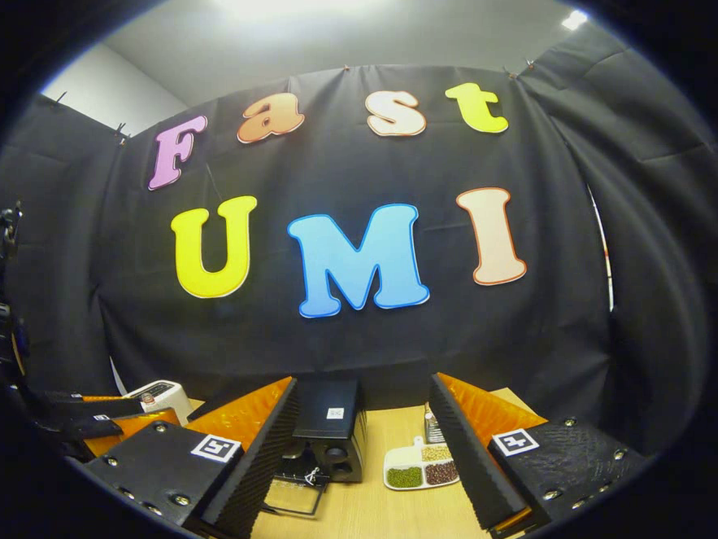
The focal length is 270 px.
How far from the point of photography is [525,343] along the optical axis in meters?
0.64

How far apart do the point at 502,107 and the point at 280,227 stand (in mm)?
909

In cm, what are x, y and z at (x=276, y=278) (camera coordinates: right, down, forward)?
(-22.5, 2.6, 68.9)

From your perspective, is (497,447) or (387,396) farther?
(387,396)

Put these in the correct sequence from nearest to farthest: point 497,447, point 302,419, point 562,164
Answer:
point 497,447 → point 302,419 → point 562,164

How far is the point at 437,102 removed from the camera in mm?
680

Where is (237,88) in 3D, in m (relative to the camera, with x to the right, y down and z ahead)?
(-0.533, -0.903, 0.776)

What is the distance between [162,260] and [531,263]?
114.7 centimetres

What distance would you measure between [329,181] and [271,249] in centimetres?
26.9

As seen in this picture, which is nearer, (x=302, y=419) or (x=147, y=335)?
(x=302, y=419)

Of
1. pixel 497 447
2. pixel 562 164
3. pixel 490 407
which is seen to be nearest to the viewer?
pixel 497 447

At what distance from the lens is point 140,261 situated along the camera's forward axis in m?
0.66

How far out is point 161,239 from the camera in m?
0.68

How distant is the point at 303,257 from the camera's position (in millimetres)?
684

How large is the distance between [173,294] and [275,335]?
37.8 centimetres

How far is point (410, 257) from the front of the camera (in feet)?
2.19

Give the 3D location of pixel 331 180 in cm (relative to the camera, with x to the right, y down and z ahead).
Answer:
(-7.7, -28.2, 68.5)

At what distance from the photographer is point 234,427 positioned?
82 millimetres

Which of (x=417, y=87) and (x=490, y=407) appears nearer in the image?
(x=490, y=407)

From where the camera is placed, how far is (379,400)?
26.38 inches

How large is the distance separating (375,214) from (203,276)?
0.55m

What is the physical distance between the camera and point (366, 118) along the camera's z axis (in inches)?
27.15

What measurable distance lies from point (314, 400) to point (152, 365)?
0.65 meters
